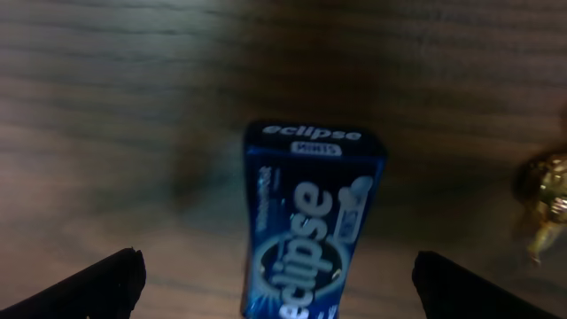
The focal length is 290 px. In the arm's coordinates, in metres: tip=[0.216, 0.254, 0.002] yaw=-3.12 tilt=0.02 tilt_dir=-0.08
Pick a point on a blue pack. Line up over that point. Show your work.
Blue pack: at (312, 232)
Going straight down, the gripper lands at: (282, 251)
Gap right in the picture ~ 0.009 m
Gap up in the picture ~ 0.013 m
Picture right, in the arm's axes = (cos(yaw), sin(yaw)) = (cos(-3.12), sin(-3.12)) = (-1.000, -0.022)
Picture up, in the arm's axes = (-sin(yaw), cos(yaw)) = (0.022, -1.000)
Move = gap right * picture right + gap up * picture up = 0.009 * (-1.000, -0.022) + 0.013 * (0.022, -1.000) = (-0.009, -0.013) m
New position = tip + move = (0.216, 0.254) + (-0.009, -0.013) = (0.207, 0.241) m
Length of the move = sqrt((-0.009)**2 + (-0.013)**2) = 0.016 m
Already lined up (within 0.02 m)? 0.016 < 0.02, so yes
